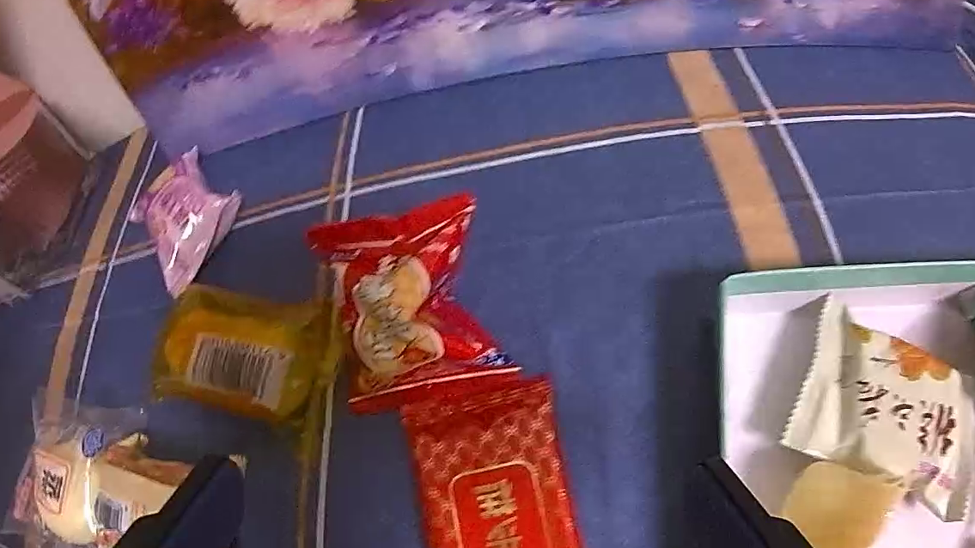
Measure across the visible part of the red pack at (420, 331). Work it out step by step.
Actual size ≈ 7.5 cm
Endpoints: (391, 216), (437, 399)
Apparent size = √((437 − 391)² + (399 − 216)²) = 189 px
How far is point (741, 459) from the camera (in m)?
0.17
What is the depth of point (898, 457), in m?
0.13
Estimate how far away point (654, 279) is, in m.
0.21
